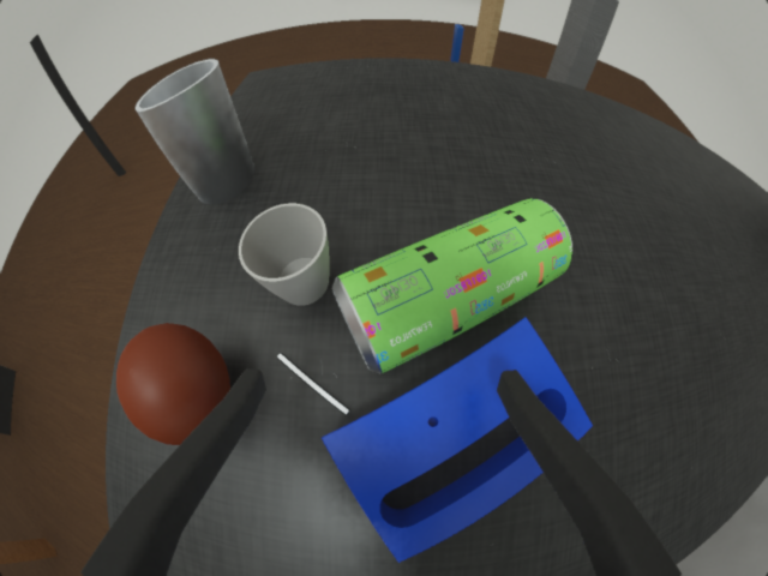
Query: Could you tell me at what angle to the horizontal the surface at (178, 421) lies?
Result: 57 degrees
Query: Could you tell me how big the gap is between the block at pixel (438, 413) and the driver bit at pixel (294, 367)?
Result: 0.2 inches
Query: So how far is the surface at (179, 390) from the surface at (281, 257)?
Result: 4.1 inches
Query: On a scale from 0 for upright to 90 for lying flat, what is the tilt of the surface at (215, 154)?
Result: 2 degrees
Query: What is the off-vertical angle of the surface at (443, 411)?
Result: 89 degrees
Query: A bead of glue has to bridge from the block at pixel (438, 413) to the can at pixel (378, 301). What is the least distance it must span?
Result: 0.4 inches
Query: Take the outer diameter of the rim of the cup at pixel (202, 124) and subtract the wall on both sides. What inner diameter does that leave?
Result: 2.4 inches
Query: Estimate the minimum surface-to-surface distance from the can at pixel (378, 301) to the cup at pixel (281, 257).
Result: 0.4 inches
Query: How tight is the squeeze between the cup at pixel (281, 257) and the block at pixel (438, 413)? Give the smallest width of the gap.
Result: 2.8 inches
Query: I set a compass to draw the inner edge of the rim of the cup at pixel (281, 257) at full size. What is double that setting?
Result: 1.8 inches
